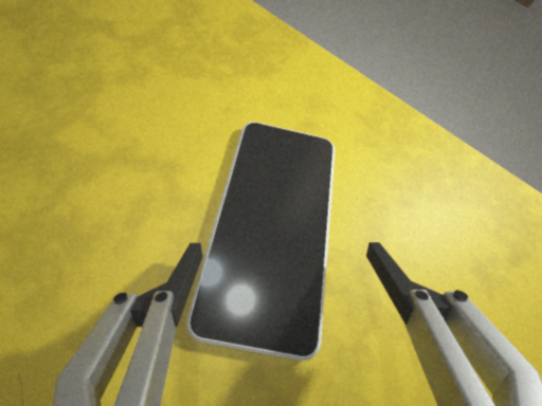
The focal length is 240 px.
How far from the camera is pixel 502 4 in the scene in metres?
1.802

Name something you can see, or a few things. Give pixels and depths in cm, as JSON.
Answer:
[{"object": "phone", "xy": [268, 247], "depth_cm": 13.9}]

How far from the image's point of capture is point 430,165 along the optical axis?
7.56 inches

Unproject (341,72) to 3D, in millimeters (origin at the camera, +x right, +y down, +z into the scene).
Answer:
(65, -120, 224)

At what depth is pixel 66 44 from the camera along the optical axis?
0.633 ft

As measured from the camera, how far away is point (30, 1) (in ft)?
0.681

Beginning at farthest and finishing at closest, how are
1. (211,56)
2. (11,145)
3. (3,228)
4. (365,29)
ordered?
1. (365,29)
2. (211,56)
3. (11,145)
4. (3,228)

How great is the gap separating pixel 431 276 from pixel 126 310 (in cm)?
16.6

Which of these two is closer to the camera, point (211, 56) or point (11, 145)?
point (11, 145)

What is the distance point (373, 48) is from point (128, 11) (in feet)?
4.912

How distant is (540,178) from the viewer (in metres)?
1.111

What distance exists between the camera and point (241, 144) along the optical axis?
166 millimetres

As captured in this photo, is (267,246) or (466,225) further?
(466,225)

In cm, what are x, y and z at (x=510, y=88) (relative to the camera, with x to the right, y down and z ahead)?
(134.6, -64.5, 137.3)

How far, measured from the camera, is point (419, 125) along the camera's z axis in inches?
8.24

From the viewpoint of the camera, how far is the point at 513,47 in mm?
1568

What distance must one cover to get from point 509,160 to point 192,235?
5.031 ft

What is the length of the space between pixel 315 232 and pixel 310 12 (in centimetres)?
171.2
